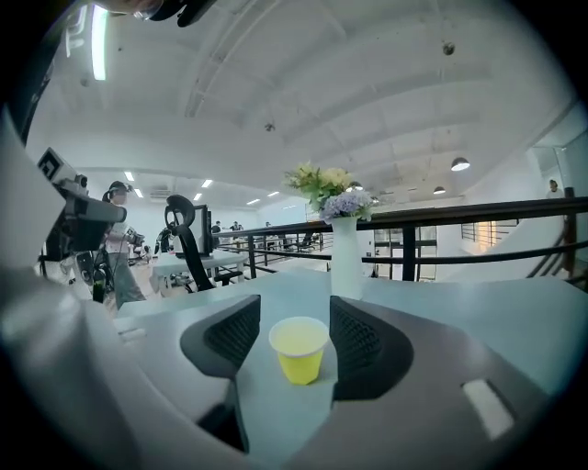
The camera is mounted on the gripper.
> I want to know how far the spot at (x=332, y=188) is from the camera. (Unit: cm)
That's 33.6 cm.
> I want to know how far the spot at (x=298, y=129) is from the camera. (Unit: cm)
That's 320.2 cm.
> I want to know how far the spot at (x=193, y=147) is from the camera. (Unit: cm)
That's 213.1 cm.
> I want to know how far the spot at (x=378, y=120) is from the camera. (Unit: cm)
That's 264.2 cm.
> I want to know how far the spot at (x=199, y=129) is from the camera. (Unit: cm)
That's 212.7 cm.
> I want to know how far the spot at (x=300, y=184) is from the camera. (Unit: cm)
That's 37.0 cm.
